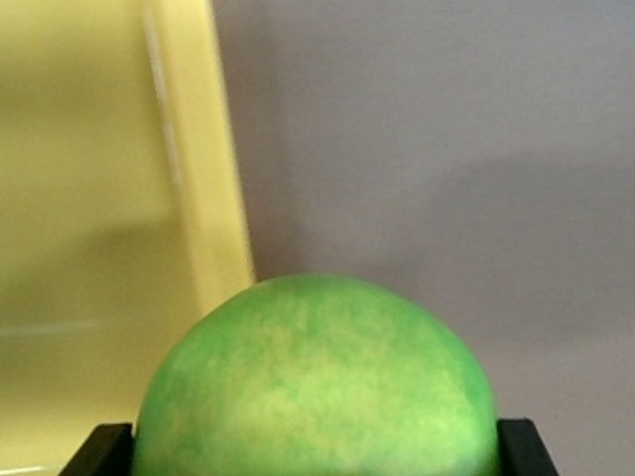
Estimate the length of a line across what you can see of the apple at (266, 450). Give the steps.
Actual size ≈ 7.1 cm
Edges: (133, 450), (499, 450)
Size in the image = 499 − 133 = 366 px
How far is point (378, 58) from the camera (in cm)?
25.4
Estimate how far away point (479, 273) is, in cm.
28.5
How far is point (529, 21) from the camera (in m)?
0.254
